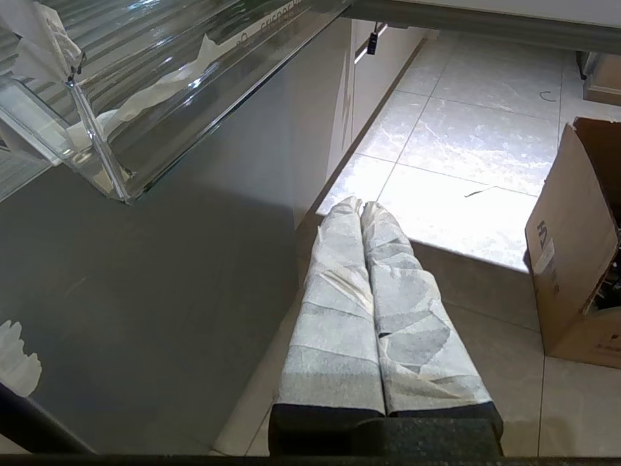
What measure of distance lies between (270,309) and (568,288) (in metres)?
0.731

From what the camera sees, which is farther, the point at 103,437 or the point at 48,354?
the point at 103,437

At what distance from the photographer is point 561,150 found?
1.175 meters

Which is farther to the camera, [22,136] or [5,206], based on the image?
[5,206]

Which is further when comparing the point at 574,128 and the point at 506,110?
the point at 506,110

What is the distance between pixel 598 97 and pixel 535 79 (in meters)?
0.308

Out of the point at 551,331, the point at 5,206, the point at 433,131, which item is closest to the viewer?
the point at 5,206

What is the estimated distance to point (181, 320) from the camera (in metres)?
0.673

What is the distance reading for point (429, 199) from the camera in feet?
5.083

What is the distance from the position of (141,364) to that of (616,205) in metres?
1.400

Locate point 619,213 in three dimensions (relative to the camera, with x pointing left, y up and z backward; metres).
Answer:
(-0.966, 0.060, -1.295)

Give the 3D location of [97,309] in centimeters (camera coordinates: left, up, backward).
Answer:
(24.7, -8.8, -49.7)

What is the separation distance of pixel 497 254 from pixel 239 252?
91.6cm

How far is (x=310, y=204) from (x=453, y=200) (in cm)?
53.0

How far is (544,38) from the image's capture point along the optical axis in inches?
20.19

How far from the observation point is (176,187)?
1.858ft

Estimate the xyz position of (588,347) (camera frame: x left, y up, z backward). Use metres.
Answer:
(-0.683, -0.280, -1.013)

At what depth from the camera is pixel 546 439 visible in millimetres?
946

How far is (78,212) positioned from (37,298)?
0.300 feet

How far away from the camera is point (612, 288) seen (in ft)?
3.927

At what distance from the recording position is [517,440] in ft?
3.106

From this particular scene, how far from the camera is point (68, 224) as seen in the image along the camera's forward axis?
0.429m

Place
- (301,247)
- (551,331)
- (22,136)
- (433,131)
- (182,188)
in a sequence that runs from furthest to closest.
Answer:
(433,131), (301,247), (551,331), (182,188), (22,136)
